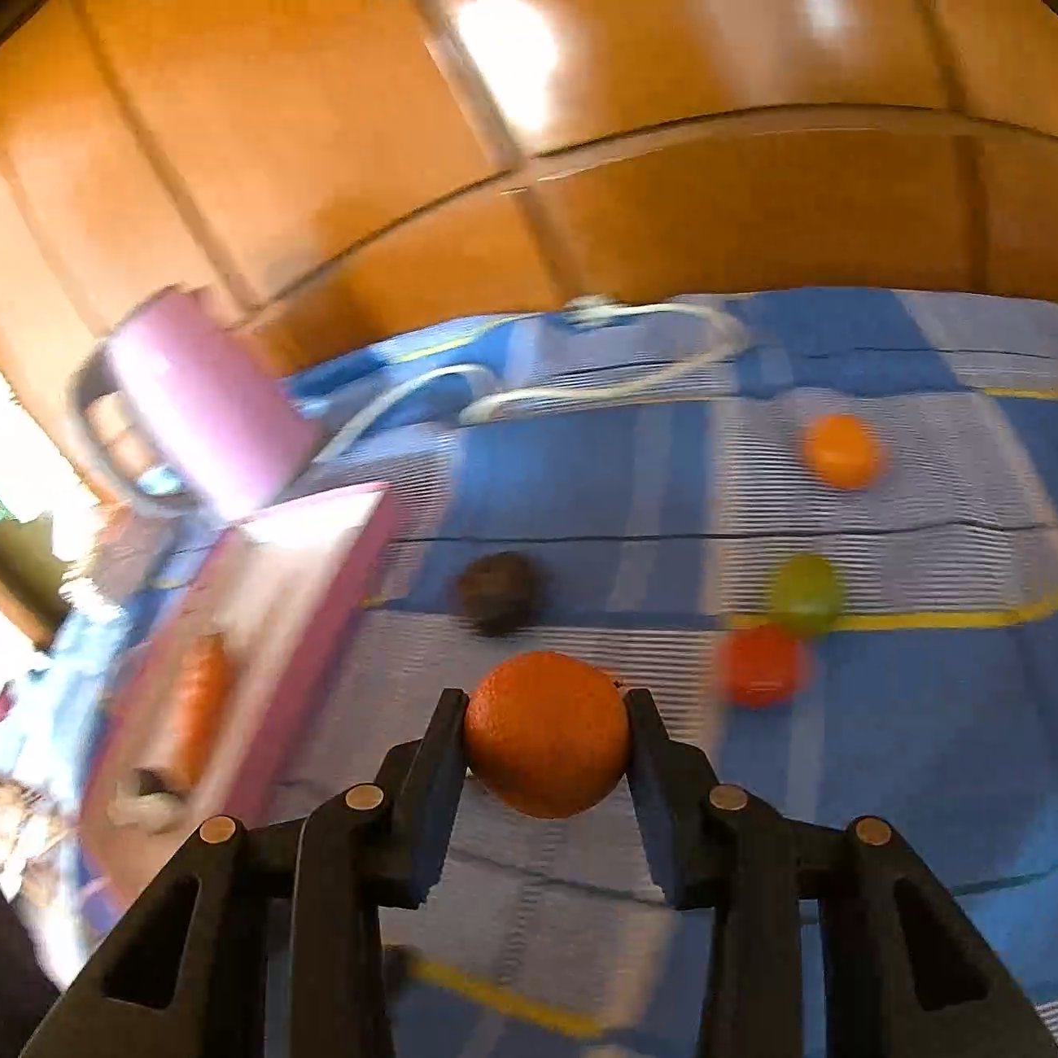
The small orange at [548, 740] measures 3.4 cm across.
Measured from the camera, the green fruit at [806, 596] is 15.3 cm away.
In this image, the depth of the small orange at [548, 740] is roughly 9.3 cm.
